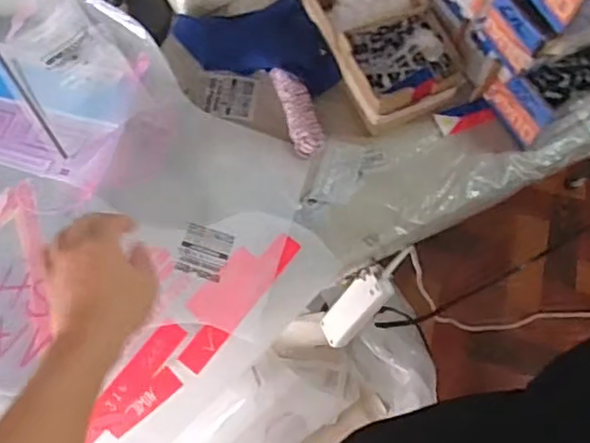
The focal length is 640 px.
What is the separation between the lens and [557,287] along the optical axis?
1446 millimetres

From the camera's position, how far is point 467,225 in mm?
1590

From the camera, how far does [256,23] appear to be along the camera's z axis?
0.722 m

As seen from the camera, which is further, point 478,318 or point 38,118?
point 478,318

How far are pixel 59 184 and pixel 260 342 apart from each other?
0.266 meters

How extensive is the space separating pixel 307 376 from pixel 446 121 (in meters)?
0.445

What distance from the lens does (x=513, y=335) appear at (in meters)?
1.301

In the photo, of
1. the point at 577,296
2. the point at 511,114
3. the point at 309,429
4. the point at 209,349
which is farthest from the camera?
the point at 577,296

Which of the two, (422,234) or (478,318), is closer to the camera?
(422,234)

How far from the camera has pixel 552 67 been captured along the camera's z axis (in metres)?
0.699

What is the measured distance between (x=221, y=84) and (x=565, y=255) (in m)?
1.063

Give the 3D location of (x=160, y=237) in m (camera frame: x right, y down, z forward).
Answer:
(-0.136, 0.016, 0.641)

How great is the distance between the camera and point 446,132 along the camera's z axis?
2.284ft

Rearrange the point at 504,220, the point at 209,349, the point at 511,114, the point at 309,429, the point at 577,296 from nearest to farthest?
the point at 209,349, the point at 511,114, the point at 309,429, the point at 577,296, the point at 504,220

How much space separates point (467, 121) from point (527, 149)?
6.9 centimetres

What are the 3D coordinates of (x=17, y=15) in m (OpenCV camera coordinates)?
(-0.329, -0.244, 0.743)

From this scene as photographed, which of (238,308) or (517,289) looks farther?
(517,289)

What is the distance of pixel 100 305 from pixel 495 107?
464 mm

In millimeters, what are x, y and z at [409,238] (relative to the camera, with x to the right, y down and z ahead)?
(118, 18, 661)

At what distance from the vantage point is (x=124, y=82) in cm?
70.0

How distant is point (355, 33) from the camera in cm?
67.8

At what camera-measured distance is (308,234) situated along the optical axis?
2.135 feet

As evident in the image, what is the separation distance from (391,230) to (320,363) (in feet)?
1.162
